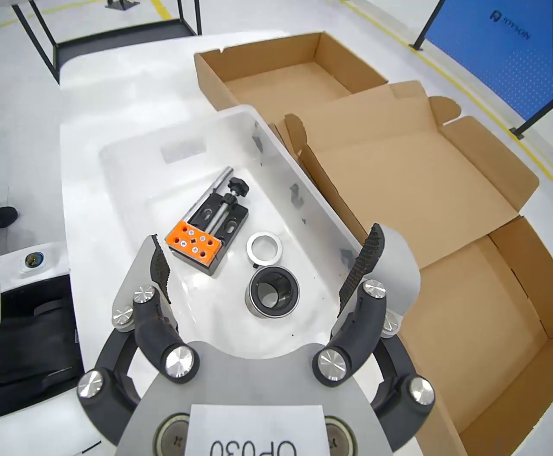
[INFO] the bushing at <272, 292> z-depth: 11 inches
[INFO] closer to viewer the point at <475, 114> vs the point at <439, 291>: the point at <439, 291>
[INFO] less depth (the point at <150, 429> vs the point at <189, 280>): the point at <150, 429>
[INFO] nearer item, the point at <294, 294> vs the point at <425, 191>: the point at <294, 294>
